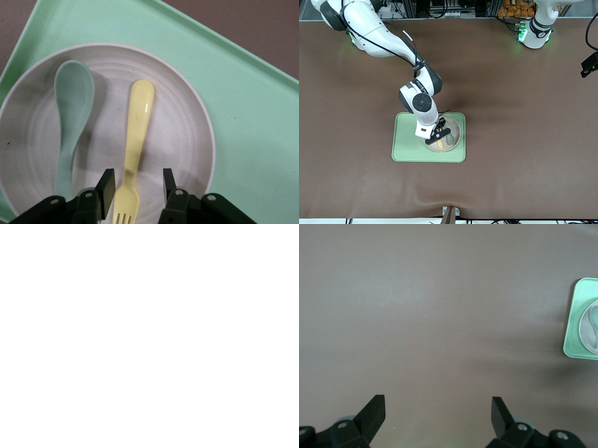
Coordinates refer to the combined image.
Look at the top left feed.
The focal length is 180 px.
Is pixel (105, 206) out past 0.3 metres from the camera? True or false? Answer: False.
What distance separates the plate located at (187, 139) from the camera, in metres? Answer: 0.179 metres.
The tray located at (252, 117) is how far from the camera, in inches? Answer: 7.3 inches.
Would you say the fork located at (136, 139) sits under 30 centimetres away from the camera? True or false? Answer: True.
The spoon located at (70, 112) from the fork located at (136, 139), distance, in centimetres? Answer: 6.6 centimetres.
